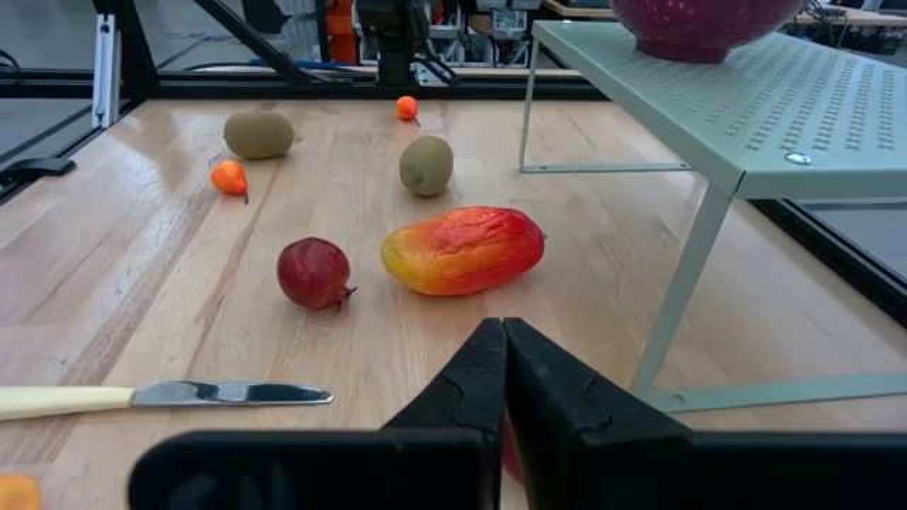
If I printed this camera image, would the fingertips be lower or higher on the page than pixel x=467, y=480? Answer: higher
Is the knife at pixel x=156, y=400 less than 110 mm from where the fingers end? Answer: nope
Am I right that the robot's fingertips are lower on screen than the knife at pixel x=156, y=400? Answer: nope
